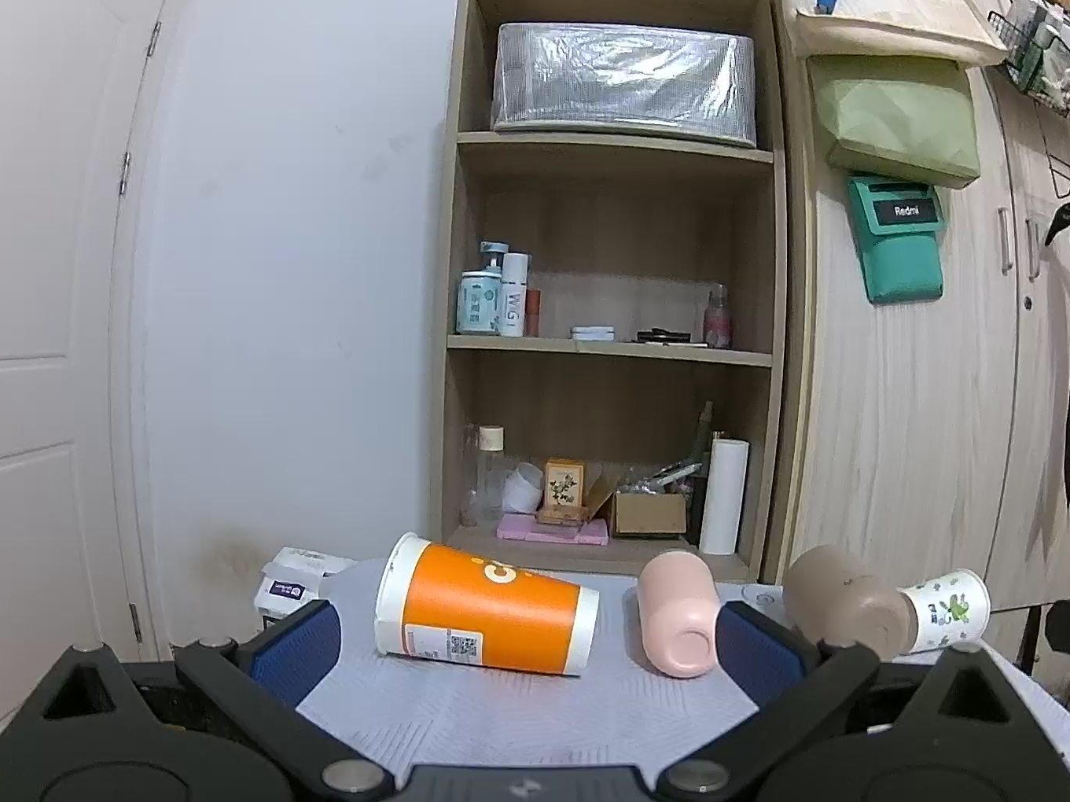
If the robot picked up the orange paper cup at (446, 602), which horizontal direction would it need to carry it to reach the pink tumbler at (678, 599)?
right

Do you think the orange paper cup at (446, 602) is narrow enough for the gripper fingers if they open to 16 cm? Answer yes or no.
Yes.

